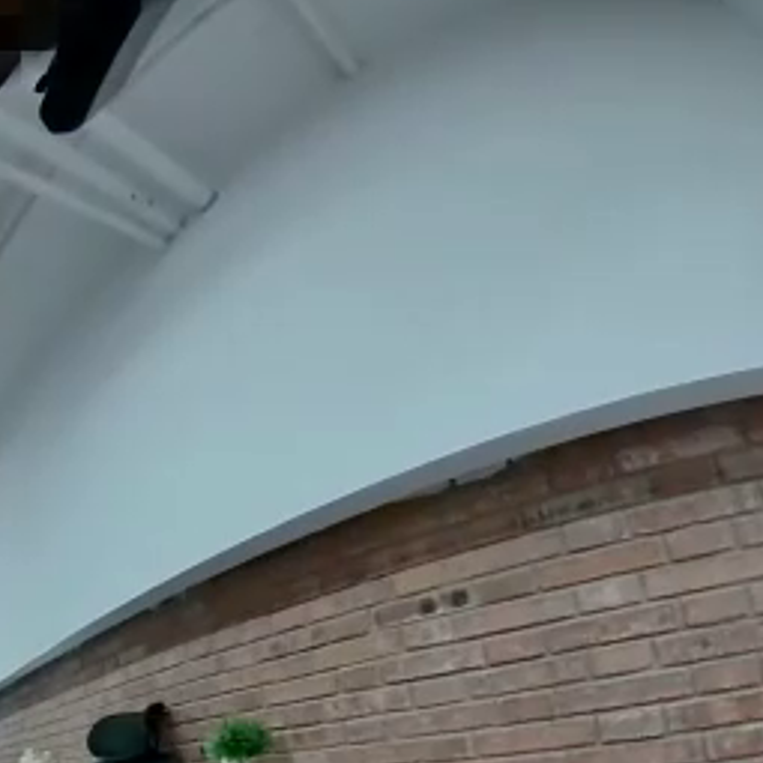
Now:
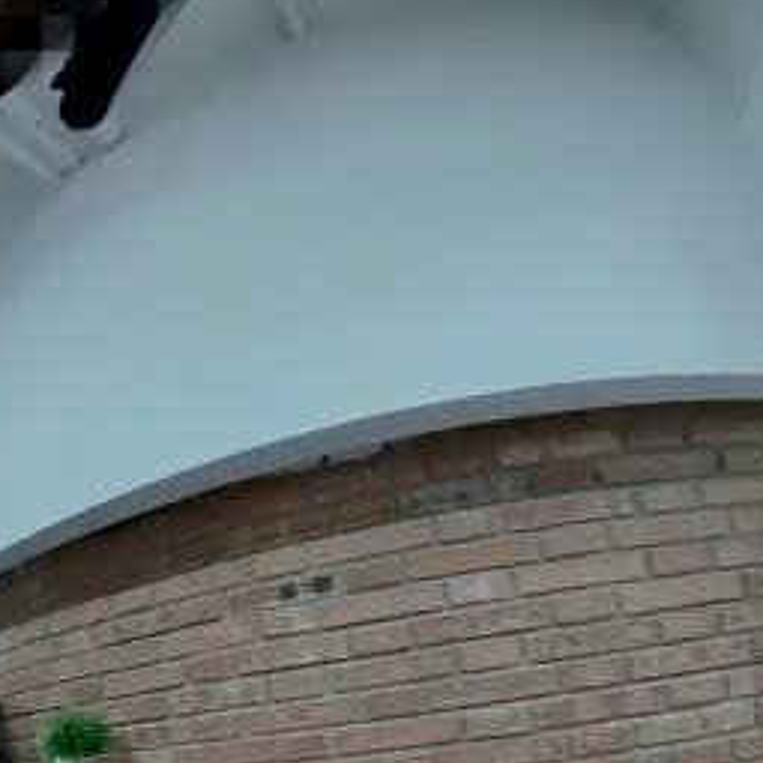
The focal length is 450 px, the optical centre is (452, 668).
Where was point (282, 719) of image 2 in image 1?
[426, 723]
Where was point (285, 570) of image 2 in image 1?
[424, 586]
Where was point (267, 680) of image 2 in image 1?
[411, 688]
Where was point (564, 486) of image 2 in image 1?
[686, 486]
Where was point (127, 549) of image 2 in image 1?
[279, 574]
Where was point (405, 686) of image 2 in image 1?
[540, 691]
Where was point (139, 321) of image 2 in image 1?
[268, 370]
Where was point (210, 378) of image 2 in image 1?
[341, 417]
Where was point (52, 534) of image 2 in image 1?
[212, 565]
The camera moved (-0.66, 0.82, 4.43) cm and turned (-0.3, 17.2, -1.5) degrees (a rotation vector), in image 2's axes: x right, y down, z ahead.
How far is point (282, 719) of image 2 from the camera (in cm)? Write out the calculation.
Same point in image 1: (426, 723)
Lens distortion: small
With the camera's turn undone = (426, 723) rotated by (0.3, -17.2, 1.5) degrees = (282, 722)
Disparity in y = 722 - 719 = 3 px, too small to triangulate
Estimated depth ~ 83.4 cm
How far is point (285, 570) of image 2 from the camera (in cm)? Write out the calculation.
Same point in image 1: (424, 586)
Lens distortion: small
With the camera's turn undone = (424, 586) rotated by (0.3, -17.2, 1.5) degrees = (284, 575)
Disparity in y = 575 - 570 = 5 px, too small to triangulate
Estimated depth ~ 82.3 cm
